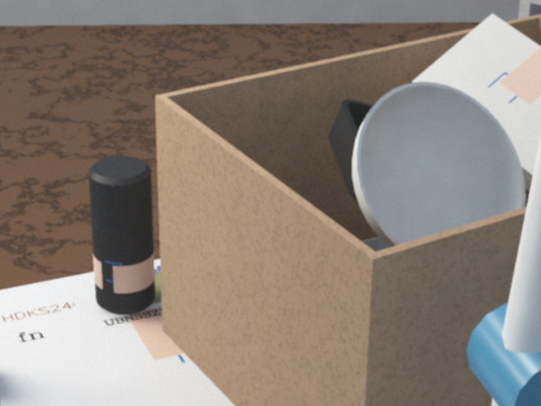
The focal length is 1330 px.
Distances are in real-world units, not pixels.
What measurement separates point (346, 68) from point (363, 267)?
13.21 inches

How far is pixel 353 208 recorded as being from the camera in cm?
120.2

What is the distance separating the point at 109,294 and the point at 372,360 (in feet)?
1.205

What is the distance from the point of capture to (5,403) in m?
1.055

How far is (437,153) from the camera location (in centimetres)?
99.6

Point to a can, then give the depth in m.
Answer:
(122, 233), 1.132 m

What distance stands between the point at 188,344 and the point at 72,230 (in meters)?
1.667

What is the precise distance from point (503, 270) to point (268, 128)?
11.55 inches

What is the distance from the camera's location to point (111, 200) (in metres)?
1.118

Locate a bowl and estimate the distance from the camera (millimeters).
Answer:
(432,163), 993 millimeters

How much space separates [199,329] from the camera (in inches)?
42.58

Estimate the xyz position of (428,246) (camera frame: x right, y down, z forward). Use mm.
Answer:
(101, 27, 845)

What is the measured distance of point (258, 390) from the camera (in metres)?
1.011

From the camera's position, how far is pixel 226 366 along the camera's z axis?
1.052 meters

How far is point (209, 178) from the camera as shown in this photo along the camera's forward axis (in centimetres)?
99.9

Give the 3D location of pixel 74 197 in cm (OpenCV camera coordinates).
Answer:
(-42.3, -1.2, 287.4)
